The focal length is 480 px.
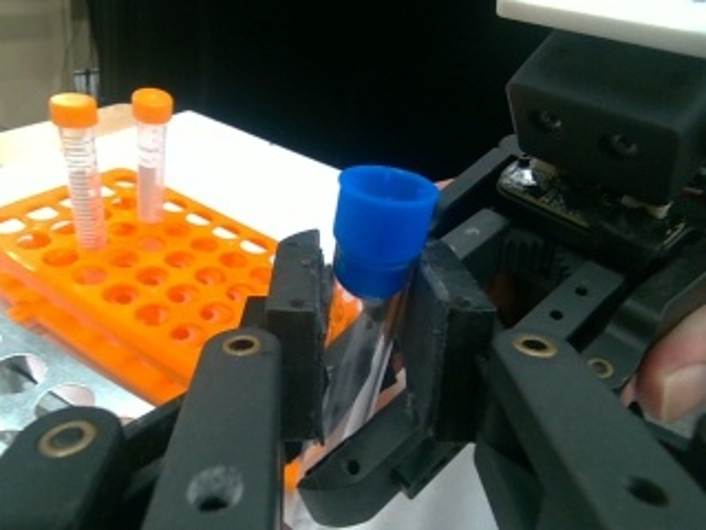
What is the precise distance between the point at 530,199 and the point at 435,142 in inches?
38.92

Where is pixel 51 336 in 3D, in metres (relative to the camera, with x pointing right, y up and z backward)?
(-0.167, -0.040, -0.251)

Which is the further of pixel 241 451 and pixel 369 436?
pixel 369 436

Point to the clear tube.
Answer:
(360, 356)

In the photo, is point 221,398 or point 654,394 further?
point 654,394

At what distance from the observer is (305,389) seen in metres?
0.08

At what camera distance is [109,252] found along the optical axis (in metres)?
0.26

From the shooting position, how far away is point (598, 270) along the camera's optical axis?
12.6 cm

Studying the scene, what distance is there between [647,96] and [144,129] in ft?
0.76

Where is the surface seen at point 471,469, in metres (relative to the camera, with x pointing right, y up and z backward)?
(0.063, -0.111, -0.267)

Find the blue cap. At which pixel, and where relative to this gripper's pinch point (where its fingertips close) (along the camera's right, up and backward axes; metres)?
(382,228), offset (0.006, 0.008, 0.029)

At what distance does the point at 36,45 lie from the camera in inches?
57.85

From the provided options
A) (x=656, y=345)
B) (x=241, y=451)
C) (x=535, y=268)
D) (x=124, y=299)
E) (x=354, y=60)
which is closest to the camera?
(x=241, y=451)

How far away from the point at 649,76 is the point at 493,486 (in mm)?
90

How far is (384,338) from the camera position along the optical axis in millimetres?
96

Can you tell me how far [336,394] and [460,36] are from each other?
1.03 m

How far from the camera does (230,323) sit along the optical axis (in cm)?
24.2

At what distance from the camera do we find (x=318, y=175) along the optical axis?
52.7 centimetres

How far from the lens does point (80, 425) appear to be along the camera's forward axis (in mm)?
57
